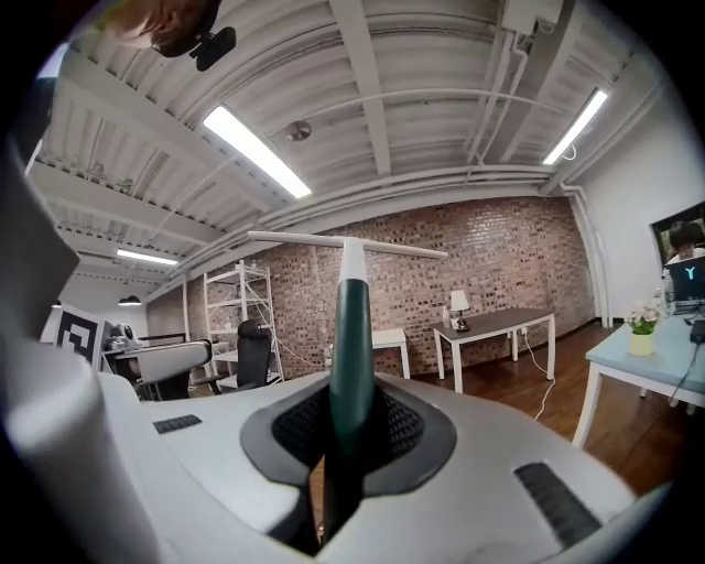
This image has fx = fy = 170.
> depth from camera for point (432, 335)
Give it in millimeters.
2049 mm
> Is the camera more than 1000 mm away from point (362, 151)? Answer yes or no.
yes
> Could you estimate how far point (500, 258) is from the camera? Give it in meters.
1.918 m
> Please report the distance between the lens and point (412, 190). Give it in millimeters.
2035 mm
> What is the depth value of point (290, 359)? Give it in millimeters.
2462 mm
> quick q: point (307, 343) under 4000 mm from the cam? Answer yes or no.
yes
